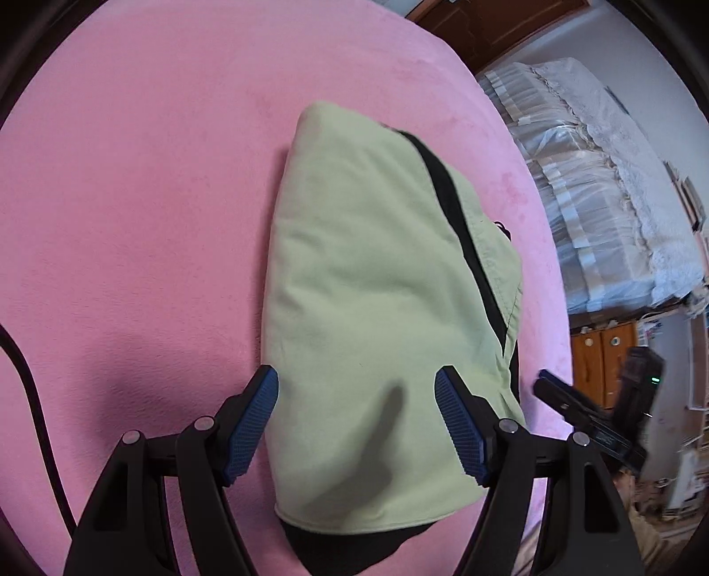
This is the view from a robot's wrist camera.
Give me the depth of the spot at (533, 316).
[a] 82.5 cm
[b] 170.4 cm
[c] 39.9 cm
[c] 39.9 cm

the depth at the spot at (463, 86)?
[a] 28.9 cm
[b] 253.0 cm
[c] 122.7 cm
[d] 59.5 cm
[d] 59.5 cm

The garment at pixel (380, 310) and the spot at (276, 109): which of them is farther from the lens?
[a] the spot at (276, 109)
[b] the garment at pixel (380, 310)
[a] the spot at (276, 109)

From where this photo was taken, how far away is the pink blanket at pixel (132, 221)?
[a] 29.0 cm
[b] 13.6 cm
[b] 13.6 cm

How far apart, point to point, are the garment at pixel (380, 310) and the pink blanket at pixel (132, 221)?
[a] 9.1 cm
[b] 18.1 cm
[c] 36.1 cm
[b] 18.1 cm

